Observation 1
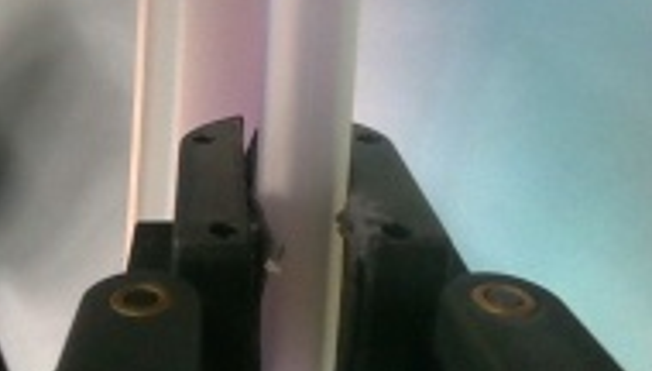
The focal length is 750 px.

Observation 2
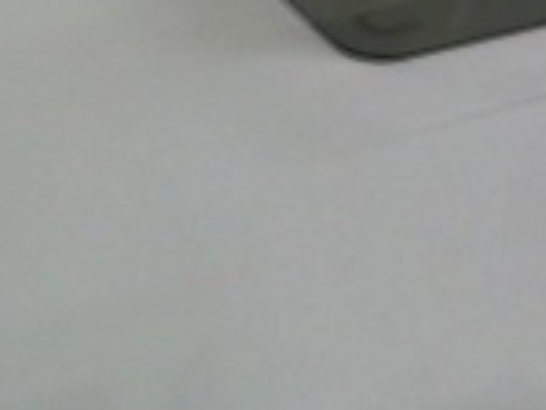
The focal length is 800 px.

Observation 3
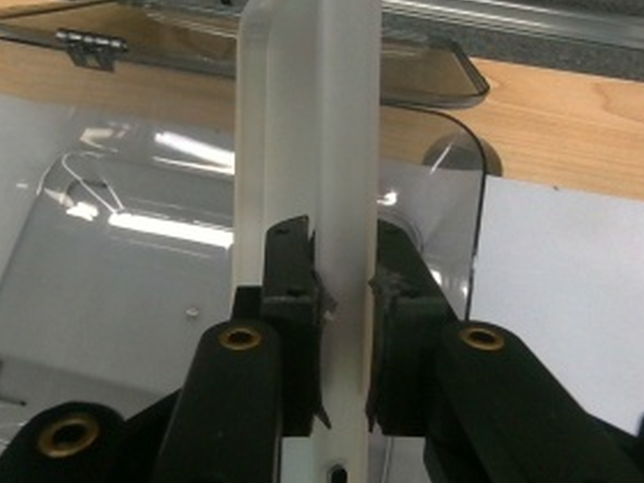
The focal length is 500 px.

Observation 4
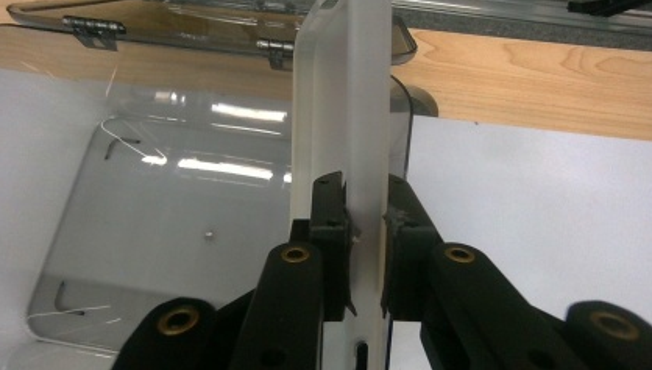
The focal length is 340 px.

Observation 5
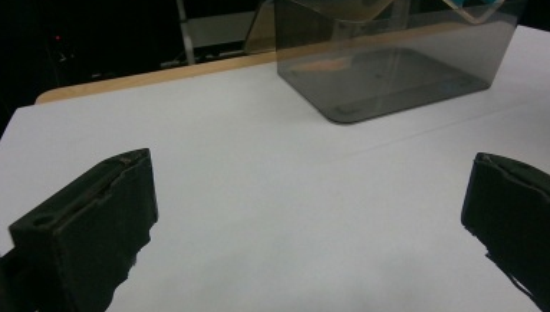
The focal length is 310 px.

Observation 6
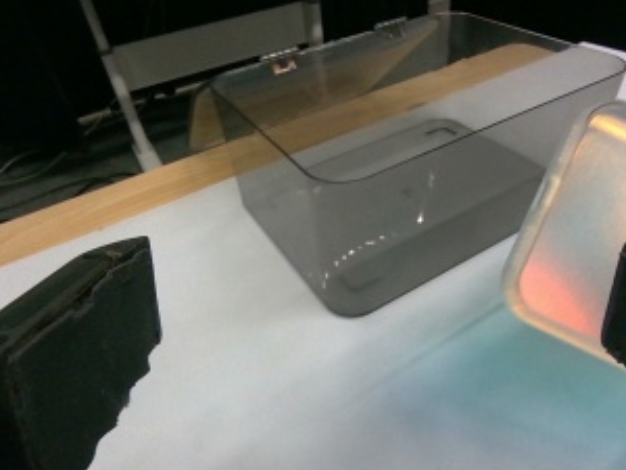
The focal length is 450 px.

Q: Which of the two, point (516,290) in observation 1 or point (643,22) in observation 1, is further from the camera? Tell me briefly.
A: Point (643,22) in observation 1 is further.
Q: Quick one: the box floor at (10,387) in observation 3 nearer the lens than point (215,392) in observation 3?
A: No
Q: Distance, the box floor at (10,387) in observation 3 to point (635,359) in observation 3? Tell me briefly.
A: Roughly 32.3 cm.
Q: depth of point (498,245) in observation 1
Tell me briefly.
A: I'd say 19.8 cm.
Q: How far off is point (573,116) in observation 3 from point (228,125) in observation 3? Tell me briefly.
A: Close to 22.3 cm.
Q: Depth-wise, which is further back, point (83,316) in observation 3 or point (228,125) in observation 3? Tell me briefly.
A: Point (228,125) in observation 3.
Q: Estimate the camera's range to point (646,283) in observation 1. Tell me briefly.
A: 18.0 cm from the camera.
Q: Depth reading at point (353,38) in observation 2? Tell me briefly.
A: Somewhere near 30.8 cm.
